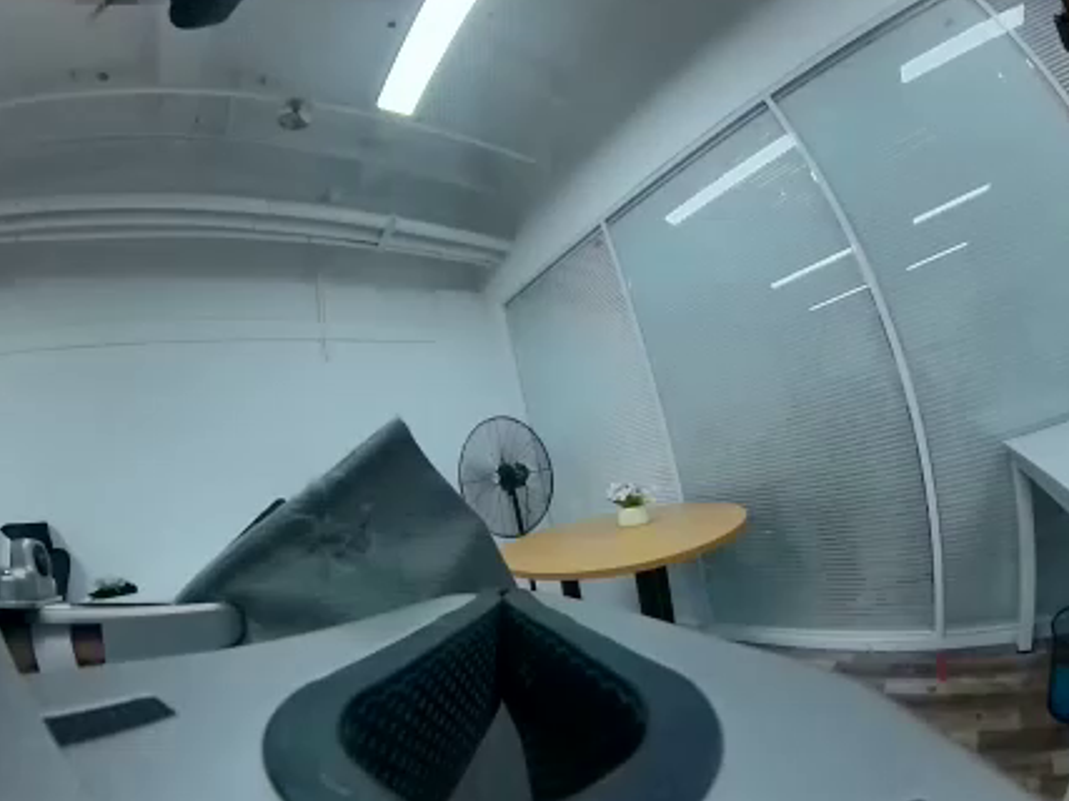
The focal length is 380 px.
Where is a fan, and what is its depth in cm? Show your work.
Location: (504, 471)
Edges: (468, 438), (544, 514)
Apparent size = √((544 - 468)² + (514 - 438)²) = 107 px
Actual size ≈ 71.6 cm
Distance from the camera = focal length · actual size / apparent size = 380 · 71.6 / 107 = 254.3 cm
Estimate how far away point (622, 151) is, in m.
1.930
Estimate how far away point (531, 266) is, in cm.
266.0
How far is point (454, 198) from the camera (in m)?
2.896
